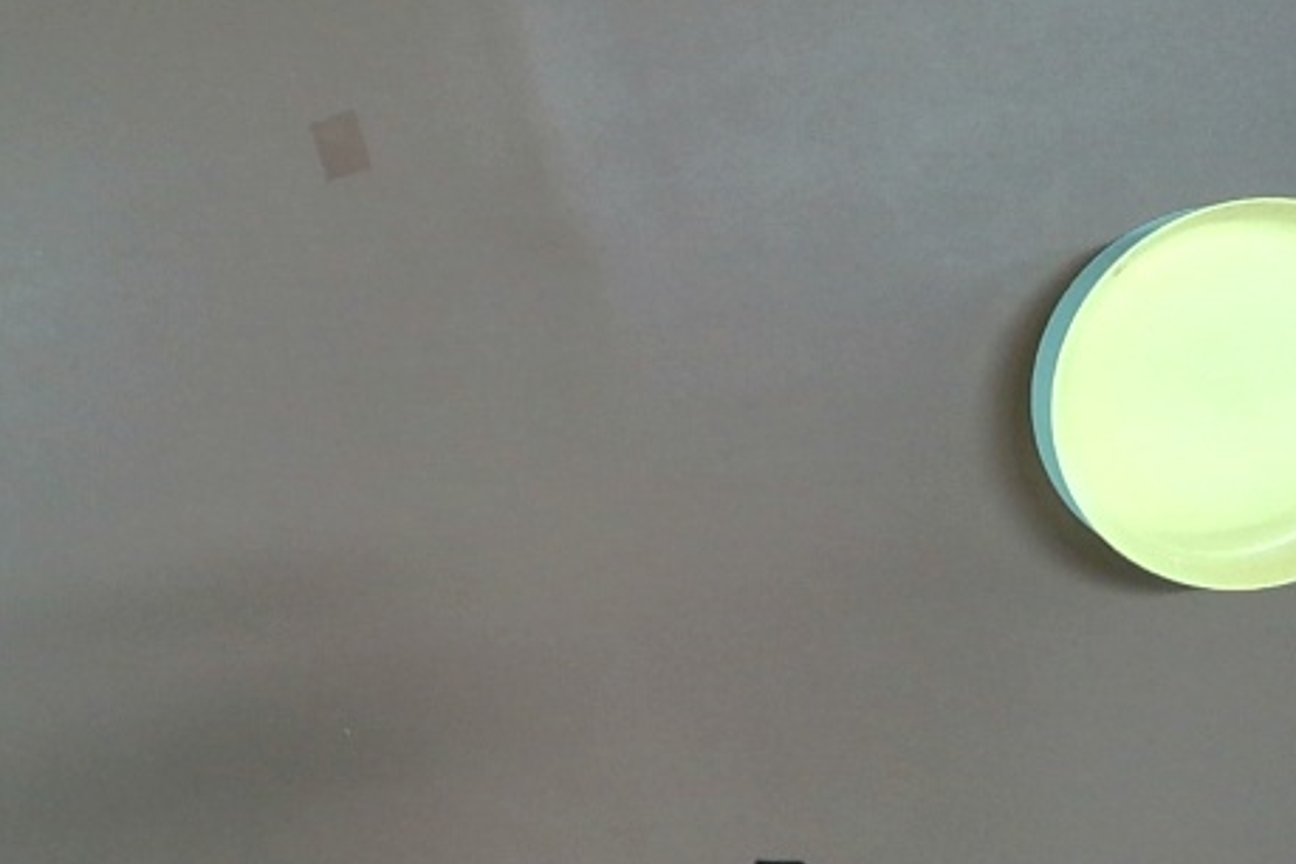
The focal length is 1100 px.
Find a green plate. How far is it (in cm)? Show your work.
Pixel: (1051, 388)
Edges: (1214, 207), (1214, 588)
Span in the image = 588 − 207 = 381 px
Actual span ≈ 18.7 cm
Depth = focal length × actual span / span in the image = 1100 × 18.7 / 381 = 54.0 cm
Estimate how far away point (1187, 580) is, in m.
0.54
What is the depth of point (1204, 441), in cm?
54.4
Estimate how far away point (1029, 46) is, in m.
0.53
